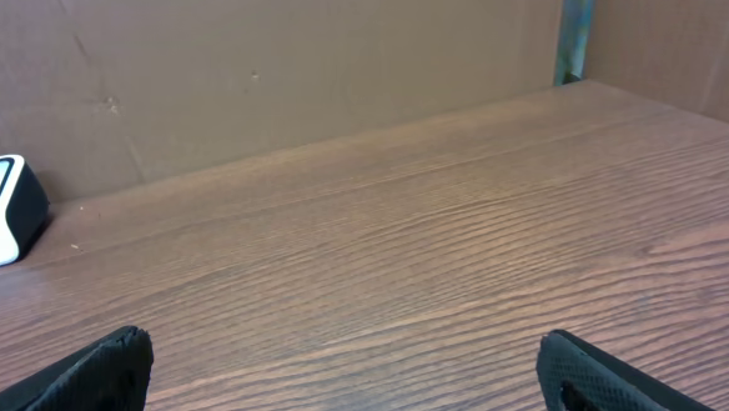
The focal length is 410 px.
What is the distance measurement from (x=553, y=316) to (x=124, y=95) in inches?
21.76

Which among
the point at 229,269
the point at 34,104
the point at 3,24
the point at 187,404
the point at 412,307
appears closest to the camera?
the point at 187,404

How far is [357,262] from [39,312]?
0.988 ft

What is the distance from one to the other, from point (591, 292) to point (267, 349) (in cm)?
24.5

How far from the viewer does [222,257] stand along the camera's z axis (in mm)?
400

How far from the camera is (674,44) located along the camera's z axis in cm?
53.6

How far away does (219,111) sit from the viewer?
0.560 m

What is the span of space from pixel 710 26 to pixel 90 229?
31.06 inches

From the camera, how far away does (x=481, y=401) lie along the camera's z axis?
0.814 ft

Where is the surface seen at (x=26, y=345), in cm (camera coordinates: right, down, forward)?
(-28.8, 11.9, 33.1)

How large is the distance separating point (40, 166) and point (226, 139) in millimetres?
254

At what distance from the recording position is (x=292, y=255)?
1.280ft

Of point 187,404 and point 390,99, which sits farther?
point 390,99

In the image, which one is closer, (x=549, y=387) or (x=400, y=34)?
(x=549, y=387)

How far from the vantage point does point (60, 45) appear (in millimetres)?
472

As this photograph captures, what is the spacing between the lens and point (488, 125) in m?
0.589

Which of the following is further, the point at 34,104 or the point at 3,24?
the point at 34,104

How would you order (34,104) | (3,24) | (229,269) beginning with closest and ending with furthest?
(229,269) < (3,24) < (34,104)

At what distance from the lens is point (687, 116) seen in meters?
0.530

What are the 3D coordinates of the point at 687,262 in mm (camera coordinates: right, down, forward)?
(249, 44, 322)

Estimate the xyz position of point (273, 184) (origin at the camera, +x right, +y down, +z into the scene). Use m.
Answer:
(-0.117, -0.028, 0.520)

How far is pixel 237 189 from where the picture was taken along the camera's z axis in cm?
52.3

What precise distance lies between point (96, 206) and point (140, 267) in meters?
0.197
